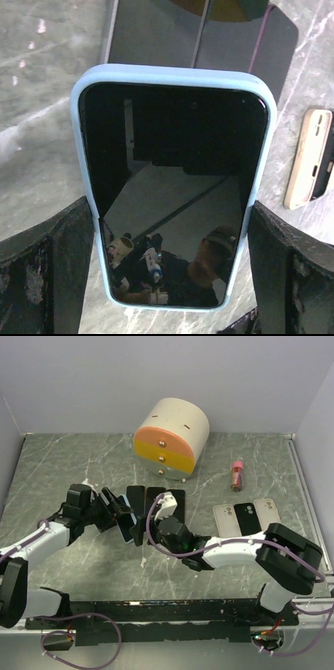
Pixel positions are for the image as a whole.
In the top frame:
Is the breadth of the glossy black flat phone seen at 170,139 smaller than 10 centimeters?
Answer:
yes
distance from camera to the glossy black flat phone seen at 170,139, in cm?
Answer:
11.6 centimeters
